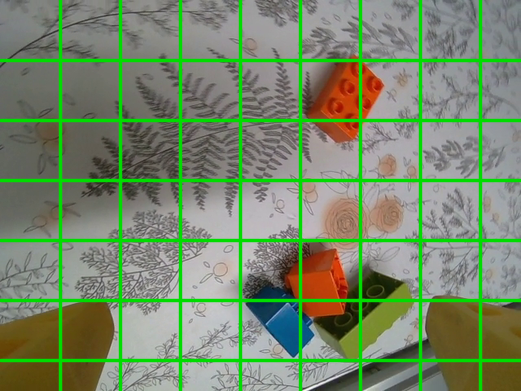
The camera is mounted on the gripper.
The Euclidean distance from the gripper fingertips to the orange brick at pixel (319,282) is 11 centimetres.
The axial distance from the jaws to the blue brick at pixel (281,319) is 6 centimetres.
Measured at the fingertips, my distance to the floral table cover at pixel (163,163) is 12 centimetres.
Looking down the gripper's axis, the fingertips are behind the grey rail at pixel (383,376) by 9 centimetres.
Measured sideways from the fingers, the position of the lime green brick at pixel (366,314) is 7 centimetres right.
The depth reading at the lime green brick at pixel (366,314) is 22 centimetres.
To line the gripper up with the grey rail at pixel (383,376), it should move 9 centimetres right and 16 centimetres down.
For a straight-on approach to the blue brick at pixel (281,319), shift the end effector 1 centimetre right and 7 centimetres down.
